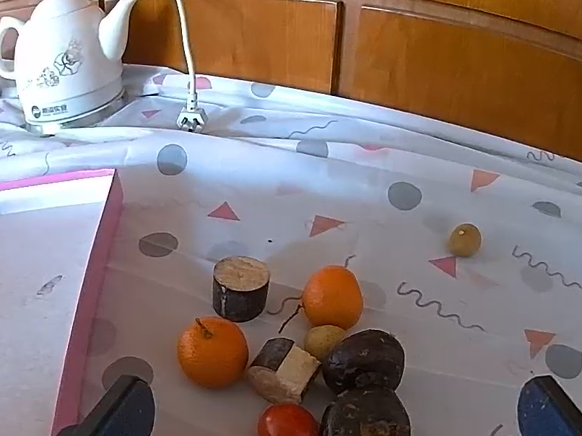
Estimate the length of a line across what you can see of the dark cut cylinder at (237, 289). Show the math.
Real size: about 3.5 cm
Opposite edges: (212, 289), (268, 289)
Size in pixels = 268 - 212 = 56 px
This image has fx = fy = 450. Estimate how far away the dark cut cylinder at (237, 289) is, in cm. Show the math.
Distance from the camera = focal length * real size / size in pixels = 450 * 3.5 / 56 = 28.1 cm
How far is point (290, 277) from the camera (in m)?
0.317
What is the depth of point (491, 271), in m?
0.347
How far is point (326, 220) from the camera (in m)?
0.374
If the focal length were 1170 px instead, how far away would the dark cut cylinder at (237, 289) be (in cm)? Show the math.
Distance from the camera = focal length * real size / size in pixels = 1170 * 3.5 / 56 = 73.1 cm
